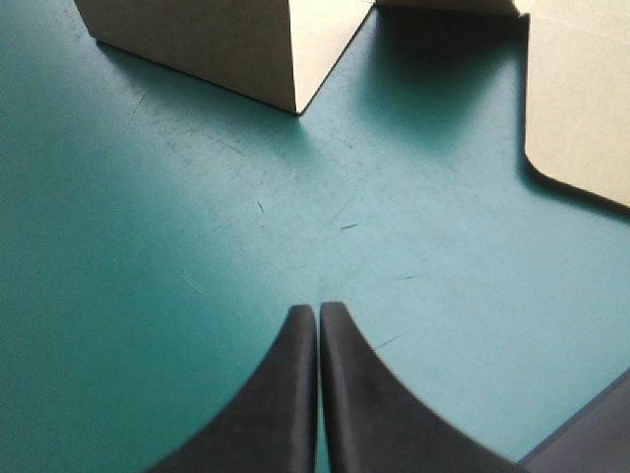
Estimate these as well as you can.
How far does point x=227, y=391 lie from the point of view of this shot (metres)? Roughly is fine. Answer: 0.23
How distant is point x=227, y=391 from the spot @ x=149, y=247 (metres)? Roughly is fine. Answer: 0.09
Compute the depth of the spot @ x=149, y=247 in camera coordinates. Report lengths in metres. Roughly is fine. Answer: 0.27
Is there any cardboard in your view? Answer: Yes, there is.
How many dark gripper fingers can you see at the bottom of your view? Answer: Two fingers.
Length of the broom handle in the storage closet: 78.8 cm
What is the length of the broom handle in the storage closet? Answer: The broom handle is 78.8 cm long.
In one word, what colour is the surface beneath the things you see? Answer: Teal
